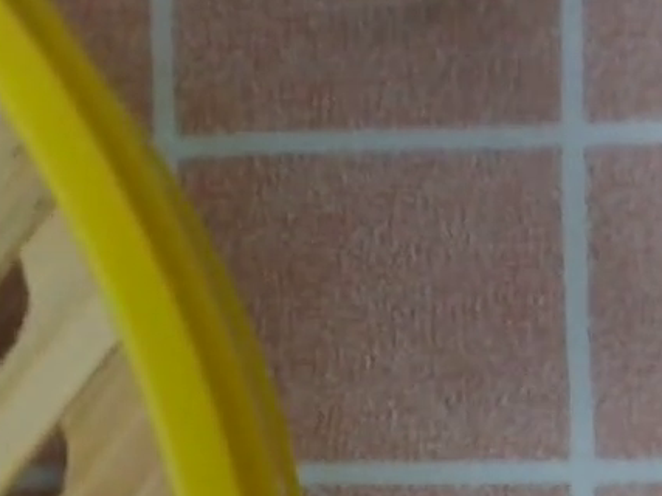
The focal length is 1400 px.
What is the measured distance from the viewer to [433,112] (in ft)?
0.524

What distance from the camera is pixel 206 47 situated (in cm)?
16.0

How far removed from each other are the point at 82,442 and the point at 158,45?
1.97 inches

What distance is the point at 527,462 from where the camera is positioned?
15.7 cm

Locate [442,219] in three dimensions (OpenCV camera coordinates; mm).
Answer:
(12, -3, 159)

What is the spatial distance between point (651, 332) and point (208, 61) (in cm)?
5.8

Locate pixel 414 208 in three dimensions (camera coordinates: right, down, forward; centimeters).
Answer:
(0.9, -0.4, 15.9)

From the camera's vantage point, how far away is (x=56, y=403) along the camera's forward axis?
0.131m

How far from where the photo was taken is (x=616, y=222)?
15.9cm

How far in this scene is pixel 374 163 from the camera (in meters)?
0.159

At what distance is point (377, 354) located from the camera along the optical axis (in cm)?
15.7

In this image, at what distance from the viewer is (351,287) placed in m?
0.158

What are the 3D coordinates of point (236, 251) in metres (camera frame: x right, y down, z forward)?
(-0.011, 0.000, 0.158)

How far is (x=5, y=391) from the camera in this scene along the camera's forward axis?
0.132 meters

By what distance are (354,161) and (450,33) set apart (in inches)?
0.69

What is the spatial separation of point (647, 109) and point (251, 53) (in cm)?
4.4

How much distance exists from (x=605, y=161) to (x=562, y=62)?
0.47 inches
